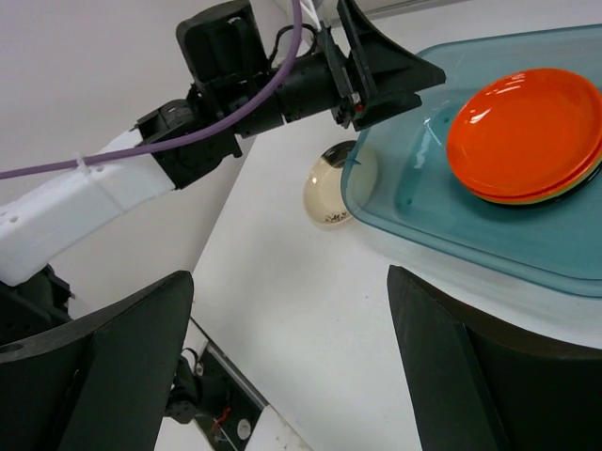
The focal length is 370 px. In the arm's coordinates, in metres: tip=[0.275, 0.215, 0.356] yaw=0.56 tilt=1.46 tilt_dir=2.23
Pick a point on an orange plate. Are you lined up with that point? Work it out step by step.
Orange plate: at (525, 138)
Going straight down, the gripper lands at: (521, 377)
Gap right in the image ≈ 0.084 m
Gap up in the image ≈ 0.226 m
Image right, in the arm's axes = (cos(yaw), sin(yaw)) = (cos(0.56), sin(0.56)) = (0.847, 0.531)
Image up, in the arm's axes = (-sin(yaw), cos(yaw)) = (-0.531, 0.847)
Move = gap right · image right + gap up · image up = 0.084 · (0.847, 0.531) + 0.226 · (-0.531, 0.847) = (-0.049, 0.236) m
Goal = tip + move = (0.275, 0.215) + (-0.049, 0.236) = (0.226, 0.451) m
Distance to move = √((-0.049)² + 0.236²) = 0.241 m
Lined up (within 0.02 m)? 0.241 ≥ 0.02, so no
